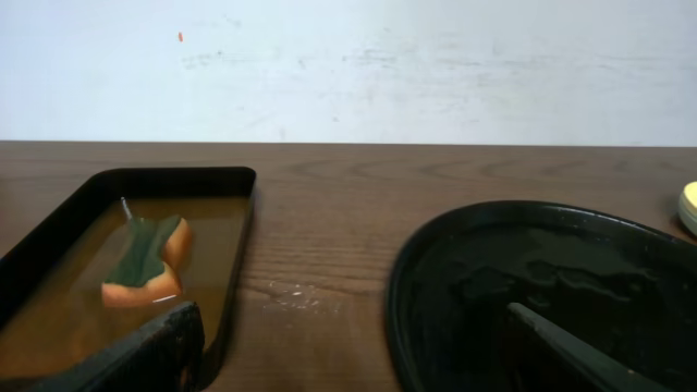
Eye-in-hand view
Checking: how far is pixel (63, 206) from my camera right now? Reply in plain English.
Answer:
Pixel (63, 206) sits 35.0 centimeters from the camera.
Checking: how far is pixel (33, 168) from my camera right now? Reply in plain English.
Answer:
Pixel (33, 168) sits 50.4 centimeters from the camera.
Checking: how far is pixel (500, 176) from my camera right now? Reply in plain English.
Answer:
Pixel (500, 176) sits 52.9 centimeters from the camera.
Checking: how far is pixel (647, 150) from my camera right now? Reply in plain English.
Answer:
Pixel (647, 150) sits 64.6 centimeters from the camera.
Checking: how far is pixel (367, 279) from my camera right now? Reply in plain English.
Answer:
Pixel (367, 279) sits 33.7 centimeters from the camera.
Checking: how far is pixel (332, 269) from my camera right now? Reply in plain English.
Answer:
Pixel (332, 269) sits 34.7 centimeters from the camera.
